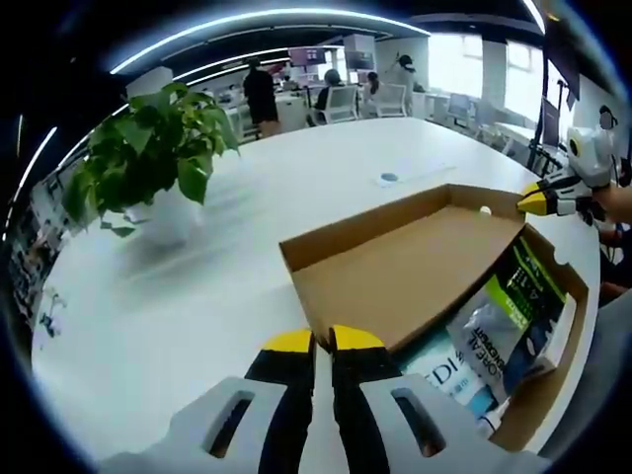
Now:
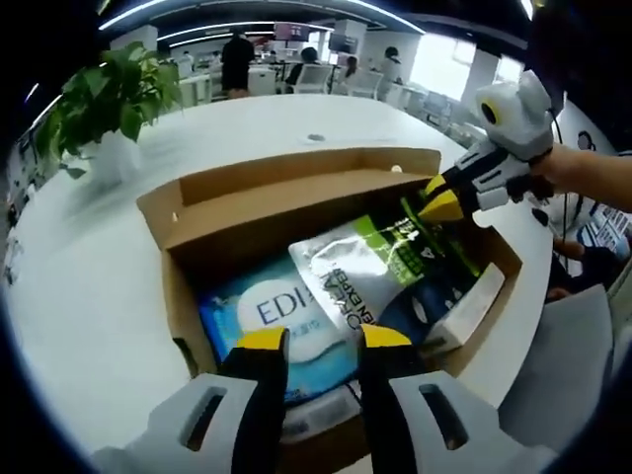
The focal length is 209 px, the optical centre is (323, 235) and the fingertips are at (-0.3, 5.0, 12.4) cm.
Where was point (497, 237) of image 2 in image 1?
[571, 272]
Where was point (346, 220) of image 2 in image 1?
[478, 286]
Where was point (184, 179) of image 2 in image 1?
[286, 243]
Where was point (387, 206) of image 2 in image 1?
[507, 263]
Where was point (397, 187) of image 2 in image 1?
[508, 245]
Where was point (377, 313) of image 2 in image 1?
[507, 358]
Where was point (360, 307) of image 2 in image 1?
[496, 357]
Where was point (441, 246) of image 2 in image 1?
[541, 283]
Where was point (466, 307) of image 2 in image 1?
[558, 334]
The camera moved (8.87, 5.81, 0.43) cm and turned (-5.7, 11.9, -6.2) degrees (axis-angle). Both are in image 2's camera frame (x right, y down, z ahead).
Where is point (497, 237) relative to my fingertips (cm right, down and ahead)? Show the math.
Match in image 1: (571, 272)
Lens distortion: too large to triangulate
Depth ≈ 17.3 cm
Right of the camera ≈ 19.3 cm
Down from the camera ≈ 0.2 cm
Offset = (right, down, depth) - fingertips = (19.3, 0.2, 17.3) - (-0.3, 5.0, 12.4) = (19.6, -4.8, 4.9) cm
Would the fingertips close on that exact spot? no
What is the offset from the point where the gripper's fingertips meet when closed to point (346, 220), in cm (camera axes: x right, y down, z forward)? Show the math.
Match in image 1: (478, 286)
Lens distortion: too large to triangulate
Depth ≈ 18.8 cm
Right of the camera = (x - centre x) · depth / focal length = (346 - 323) · 18.8 / 209 = 2.1 cm
Down from the camera = (y - centre y) · depth / focal length = (220 - 235) · 18.8 / 209 = -1.3 cm
Offset = (right, down, depth) - fingertips = (2.1, -1.3, 18.8) - (-0.3, 5.0, 12.4) = (2.4, -6.3, 6.4) cm
Would the fingertips close on that exact spot? no
